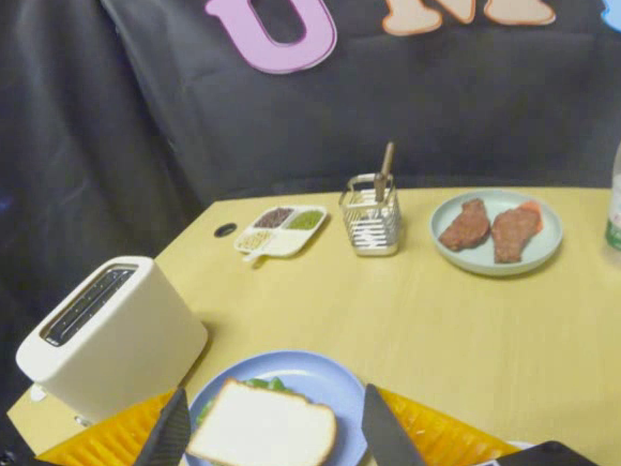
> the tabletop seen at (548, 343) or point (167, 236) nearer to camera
The tabletop seen at (548, 343).
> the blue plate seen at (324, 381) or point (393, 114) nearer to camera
The blue plate seen at (324, 381).
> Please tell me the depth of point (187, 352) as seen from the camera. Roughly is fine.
42 cm.
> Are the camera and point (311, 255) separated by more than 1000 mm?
No.
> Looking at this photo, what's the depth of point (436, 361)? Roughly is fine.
33 cm.
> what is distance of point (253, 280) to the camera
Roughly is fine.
57 cm.
